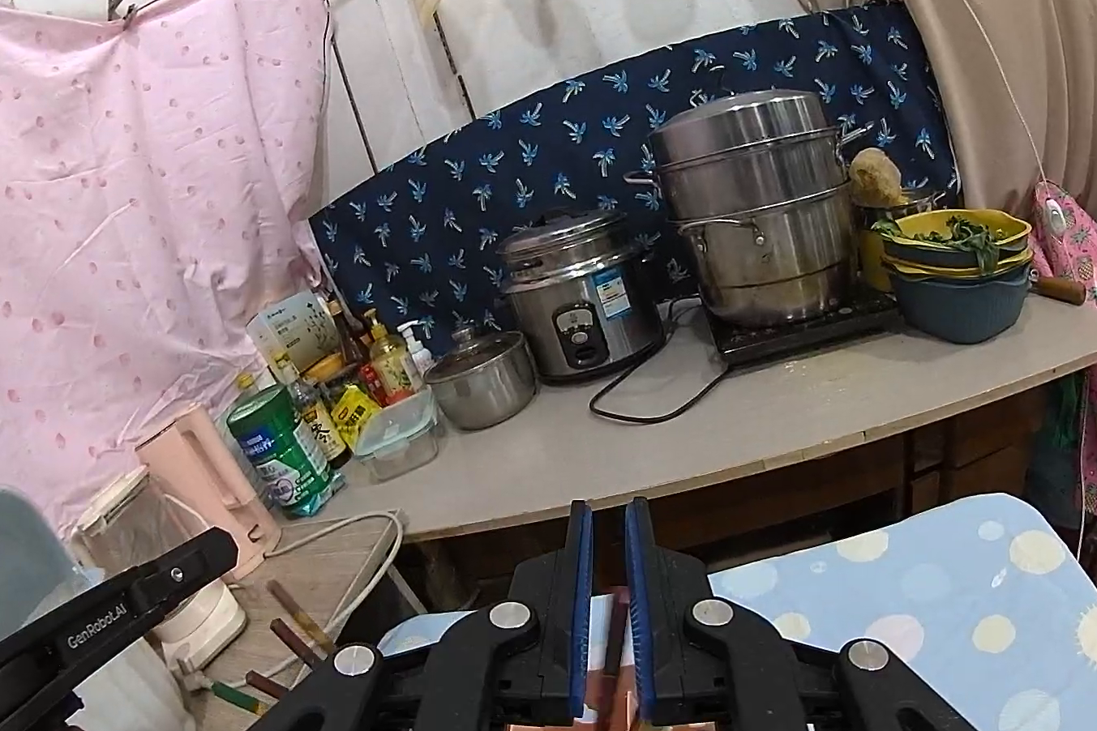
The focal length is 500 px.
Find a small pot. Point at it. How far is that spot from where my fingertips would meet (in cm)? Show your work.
Where the fingertips would meet: pixel (612, 531), depth ~ 12.9 cm
Small pot: pixel (485, 380), depth ~ 79.2 cm
Ahead = object depth - fingertip depth = 79.2 - 12.9 = 66.3 cm
Right of the fingertips ~ -19.9 cm
Down from the fingertips ~ -5.6 cm
Total distance = sqrt(ahead**2 + right**2 + down**2) = sqrt(66.3**2 + (-19.9)**2 + (-5.6)**2) = 69.4 cm
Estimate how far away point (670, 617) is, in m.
0.079
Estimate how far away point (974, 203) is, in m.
0.748
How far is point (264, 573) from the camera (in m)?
0.545
